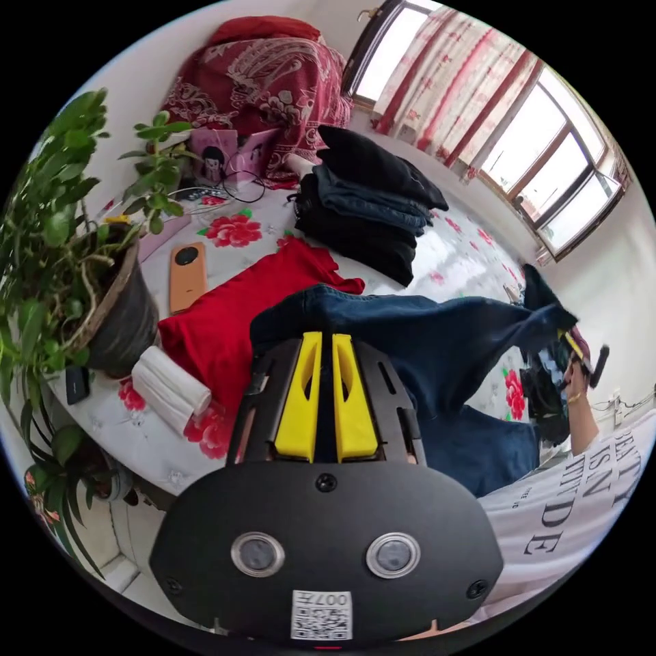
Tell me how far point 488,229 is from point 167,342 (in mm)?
2504

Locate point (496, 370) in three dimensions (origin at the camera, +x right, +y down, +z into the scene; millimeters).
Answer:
(623, 142, 554)

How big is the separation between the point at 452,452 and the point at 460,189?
6.666 ft

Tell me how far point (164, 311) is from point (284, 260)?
28.7 centimetres

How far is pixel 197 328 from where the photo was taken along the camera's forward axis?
28.4 cm

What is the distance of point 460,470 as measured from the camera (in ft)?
1.115

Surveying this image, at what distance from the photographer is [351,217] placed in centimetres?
44.8

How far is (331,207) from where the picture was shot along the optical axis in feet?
1.378

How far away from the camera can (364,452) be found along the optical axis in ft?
0.198

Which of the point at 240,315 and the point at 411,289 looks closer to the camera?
the point at 240,315

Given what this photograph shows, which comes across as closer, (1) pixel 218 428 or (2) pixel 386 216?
(1) pixel 218 428

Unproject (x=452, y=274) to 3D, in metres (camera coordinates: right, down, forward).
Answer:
(0.525, -0.250, 0.708)

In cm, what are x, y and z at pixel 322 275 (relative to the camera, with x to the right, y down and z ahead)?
(-1.7, -12.8, 42.1)

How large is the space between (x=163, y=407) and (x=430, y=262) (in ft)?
2.988

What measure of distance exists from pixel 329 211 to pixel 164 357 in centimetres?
47.6

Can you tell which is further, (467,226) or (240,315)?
(467,226)

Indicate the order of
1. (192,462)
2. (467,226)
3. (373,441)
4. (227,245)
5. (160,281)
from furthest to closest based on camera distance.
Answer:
(467,226)
(227,245)
(160,281)
(192,462)
(373,441)

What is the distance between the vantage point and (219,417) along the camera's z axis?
275 millimetres

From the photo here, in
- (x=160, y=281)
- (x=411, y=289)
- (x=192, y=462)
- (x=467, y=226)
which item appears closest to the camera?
(x=192, y=462)

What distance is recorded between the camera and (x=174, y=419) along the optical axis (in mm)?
232

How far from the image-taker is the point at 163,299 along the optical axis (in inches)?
12.51

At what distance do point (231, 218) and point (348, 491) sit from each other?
25.05 inches

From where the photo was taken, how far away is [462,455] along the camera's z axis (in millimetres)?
361
